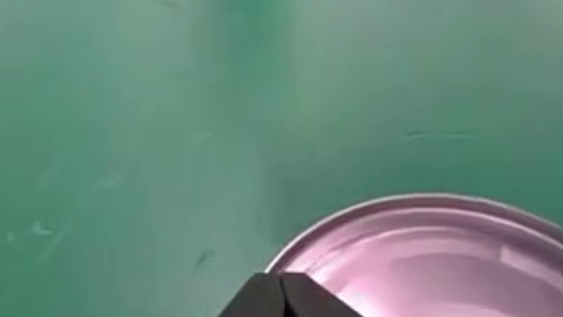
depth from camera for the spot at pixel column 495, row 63 16.1 centimeters
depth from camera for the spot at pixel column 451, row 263 11.6 centimeters
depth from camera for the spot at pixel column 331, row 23 16.2 centimeters
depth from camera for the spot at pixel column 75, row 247 11.4 centimeters
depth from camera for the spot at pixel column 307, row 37 15.8 centimeters
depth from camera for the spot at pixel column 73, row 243 11.5 centimeters
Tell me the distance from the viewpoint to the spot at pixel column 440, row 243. 11.8 centimeters
